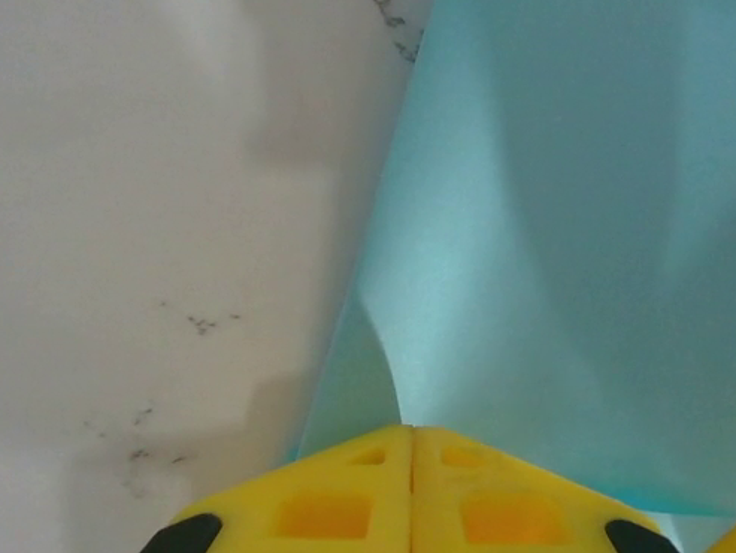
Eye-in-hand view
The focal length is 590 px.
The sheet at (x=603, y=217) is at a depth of 97 millimeters.
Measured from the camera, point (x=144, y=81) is 71 millimeters away.
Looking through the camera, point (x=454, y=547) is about 58 millimeters away.
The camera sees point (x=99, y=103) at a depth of 70 millimeters.
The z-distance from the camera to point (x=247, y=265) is 79 millimeters.
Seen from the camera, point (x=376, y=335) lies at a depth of 87 millimeters.
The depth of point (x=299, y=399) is 85 millimeters.
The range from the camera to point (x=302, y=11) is 76 millimeters.
